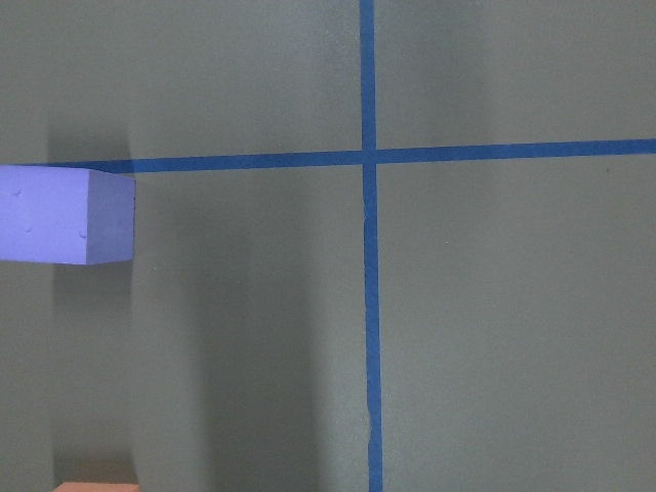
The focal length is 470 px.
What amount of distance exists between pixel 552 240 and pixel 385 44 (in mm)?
181

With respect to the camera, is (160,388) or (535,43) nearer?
(535,43)

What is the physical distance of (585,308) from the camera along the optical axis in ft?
1.087

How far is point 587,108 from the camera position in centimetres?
32.8

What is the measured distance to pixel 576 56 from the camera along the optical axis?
0.328m

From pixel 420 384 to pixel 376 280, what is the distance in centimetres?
8.1

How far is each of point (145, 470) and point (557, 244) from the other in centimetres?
34.4

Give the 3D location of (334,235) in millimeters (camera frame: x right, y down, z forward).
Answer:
(6, -7, 343)

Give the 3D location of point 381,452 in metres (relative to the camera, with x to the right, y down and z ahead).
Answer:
(0.040, 0.150, 0.343)

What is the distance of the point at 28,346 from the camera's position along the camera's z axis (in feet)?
1.186

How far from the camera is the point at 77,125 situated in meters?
0.355

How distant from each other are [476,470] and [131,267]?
0.956 feet

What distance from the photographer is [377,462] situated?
344 mm

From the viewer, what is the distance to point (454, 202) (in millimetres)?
336

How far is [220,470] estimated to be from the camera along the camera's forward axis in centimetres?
35.2

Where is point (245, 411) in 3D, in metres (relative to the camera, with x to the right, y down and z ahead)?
(-0.060, 0.122, 0.350)

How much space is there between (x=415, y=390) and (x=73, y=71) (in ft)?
1.133

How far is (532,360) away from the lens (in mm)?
335

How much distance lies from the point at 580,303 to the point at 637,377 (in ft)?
0.211
